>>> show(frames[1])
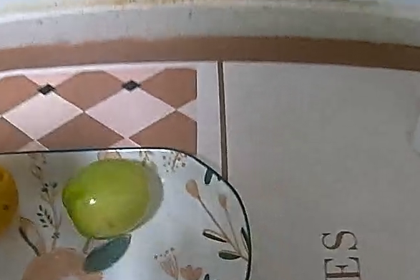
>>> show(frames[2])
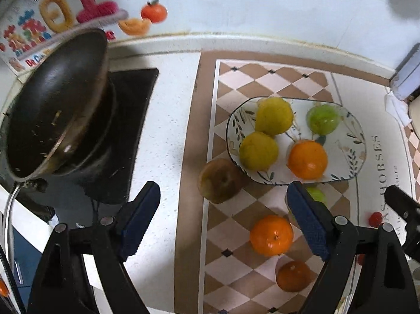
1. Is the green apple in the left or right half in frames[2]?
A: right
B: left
A
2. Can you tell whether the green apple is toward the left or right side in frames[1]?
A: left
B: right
A
